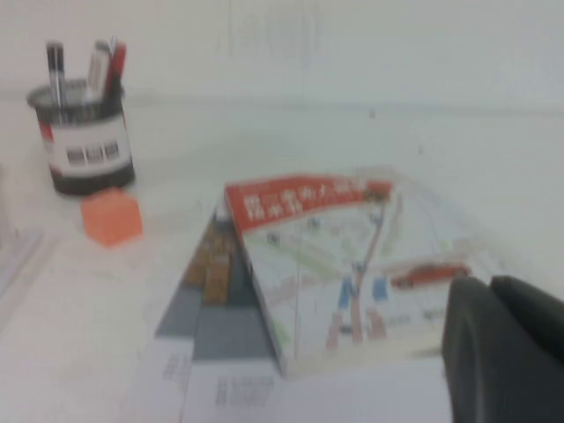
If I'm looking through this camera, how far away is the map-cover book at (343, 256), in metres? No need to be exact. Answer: 0.40 metres
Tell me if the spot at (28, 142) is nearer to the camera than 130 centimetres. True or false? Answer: true
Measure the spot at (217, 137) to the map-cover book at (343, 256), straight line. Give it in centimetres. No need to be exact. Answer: 34 centimetres
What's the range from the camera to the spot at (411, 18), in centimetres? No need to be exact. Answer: 71 centimetres
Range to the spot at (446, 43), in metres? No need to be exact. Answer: 0.72 metres
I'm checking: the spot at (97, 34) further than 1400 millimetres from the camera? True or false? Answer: false
